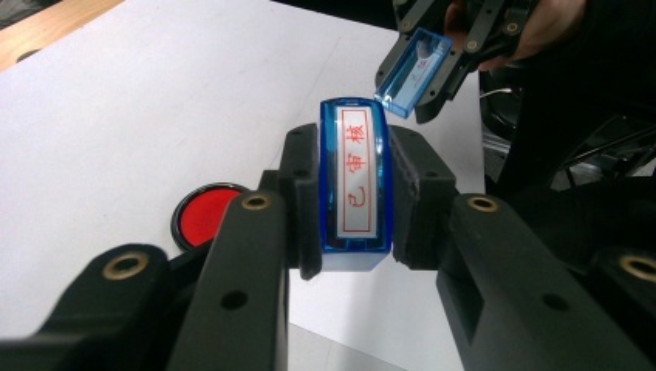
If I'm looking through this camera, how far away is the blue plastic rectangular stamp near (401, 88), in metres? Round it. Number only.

0.19

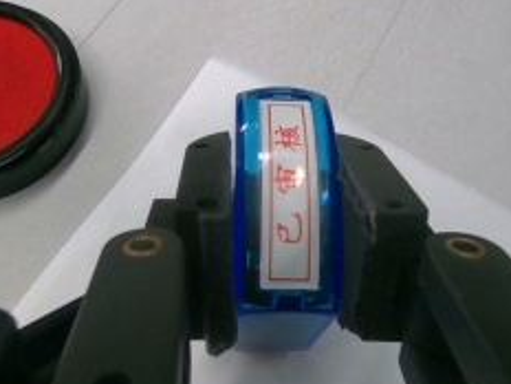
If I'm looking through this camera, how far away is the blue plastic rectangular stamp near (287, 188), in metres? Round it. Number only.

0.08

